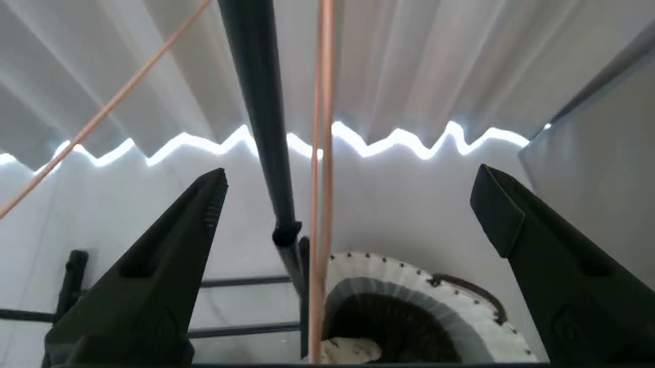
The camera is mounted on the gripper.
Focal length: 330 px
**Question:** Camera-wise, point [54, 75] or point [517, 124], which is closer?
**Answer:** point [54, 75]

**Question:** Camera-wise, point [588, 139] or point [432, 346], which is closer?
**Answer:** point [432, 346]

**Question:** Camera-wise, point [118, 123] or point [360, 147], which is closer?
**Answer:** point [118, 123]

**Question:** Taking depth into account, what's the distance between point [588, 139] and point [54, 75]?
**Answer:** 153.0 cm

**Question:** Depth of point [99, 169] from the viewer?
**Answer:** 114.2 cm

**Question:** I'd like to know the distance between point [517, 124] and point [432, 346].
**Answer:** 84.7 cm

